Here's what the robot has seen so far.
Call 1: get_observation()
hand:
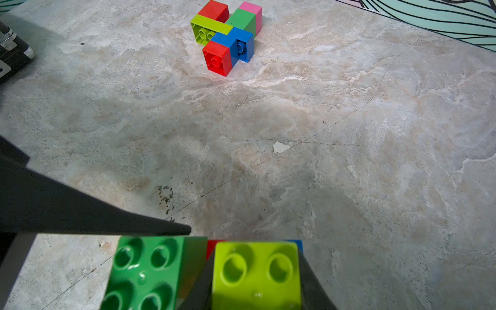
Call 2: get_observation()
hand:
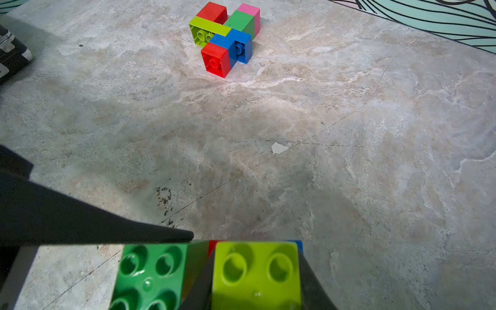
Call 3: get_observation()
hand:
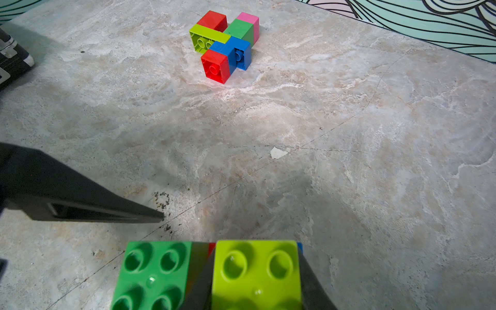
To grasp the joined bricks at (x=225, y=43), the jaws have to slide left.
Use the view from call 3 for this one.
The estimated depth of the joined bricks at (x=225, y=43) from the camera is 9.9 inches.
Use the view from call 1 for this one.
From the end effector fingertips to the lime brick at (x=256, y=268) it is 1.4 inches.
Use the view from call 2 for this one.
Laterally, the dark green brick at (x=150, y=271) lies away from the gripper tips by 1.8 inches left.
